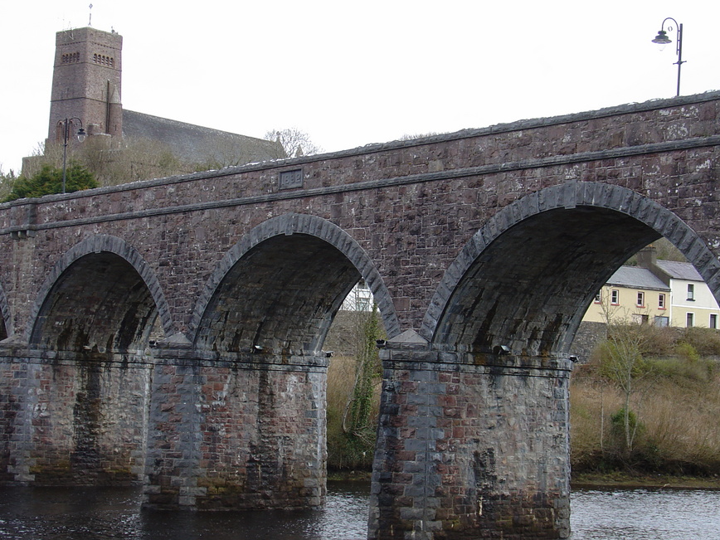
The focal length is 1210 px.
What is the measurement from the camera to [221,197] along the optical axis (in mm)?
24871

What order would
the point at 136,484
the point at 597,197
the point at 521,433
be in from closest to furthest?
the point at 597,197 → the point at 521,433 → the point at 136,484

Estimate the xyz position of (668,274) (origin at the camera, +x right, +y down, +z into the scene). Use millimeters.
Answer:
(14924, 199, 58517)

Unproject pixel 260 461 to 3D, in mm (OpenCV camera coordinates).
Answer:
(-2106, 4070, 25626)

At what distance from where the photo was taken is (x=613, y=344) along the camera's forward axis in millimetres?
43444

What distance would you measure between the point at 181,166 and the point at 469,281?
4454 centimetres

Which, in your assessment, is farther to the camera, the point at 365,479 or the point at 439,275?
the point at 365,479

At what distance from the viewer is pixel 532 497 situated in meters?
21.3

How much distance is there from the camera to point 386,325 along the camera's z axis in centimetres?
2072

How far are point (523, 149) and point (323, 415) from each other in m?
9.83

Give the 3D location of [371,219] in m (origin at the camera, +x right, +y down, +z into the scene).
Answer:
(0.20, -0.90, 21.37)

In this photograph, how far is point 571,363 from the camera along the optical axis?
22419 mm

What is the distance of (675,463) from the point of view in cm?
3547

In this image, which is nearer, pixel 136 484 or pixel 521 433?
pixel 521 433

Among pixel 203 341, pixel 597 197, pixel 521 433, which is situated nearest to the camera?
pixel 597 197

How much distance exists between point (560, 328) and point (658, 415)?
53.4ft

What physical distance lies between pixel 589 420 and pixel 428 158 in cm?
1887

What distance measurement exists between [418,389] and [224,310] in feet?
21.4

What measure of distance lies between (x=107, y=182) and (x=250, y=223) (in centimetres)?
3469

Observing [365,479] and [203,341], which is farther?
[365,479]

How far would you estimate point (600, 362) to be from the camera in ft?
150

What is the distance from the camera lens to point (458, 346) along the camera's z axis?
2046 centimetres

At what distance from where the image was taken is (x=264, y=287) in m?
25.2
